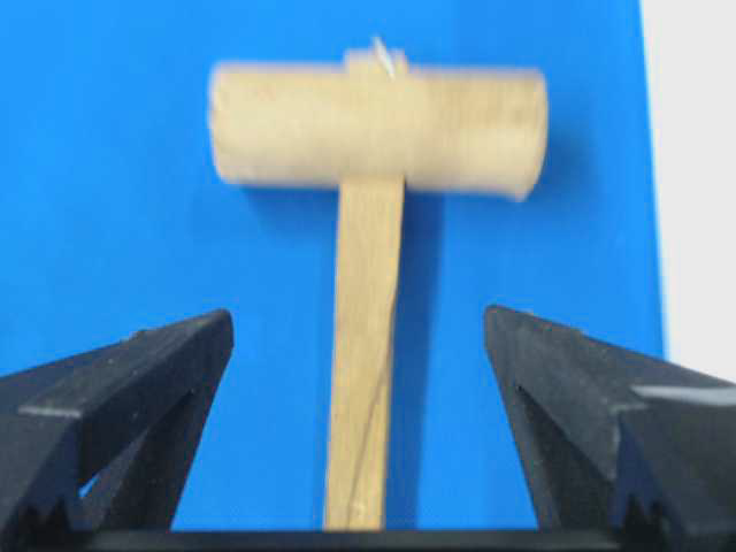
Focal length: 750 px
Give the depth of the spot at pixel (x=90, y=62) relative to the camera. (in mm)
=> 289 mm
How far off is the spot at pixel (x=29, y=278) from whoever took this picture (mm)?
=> 271 mm
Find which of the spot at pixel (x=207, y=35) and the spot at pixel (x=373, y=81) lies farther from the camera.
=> the spot at pixel (x=207, y=35)
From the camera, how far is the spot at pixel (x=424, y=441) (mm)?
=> 250 mm
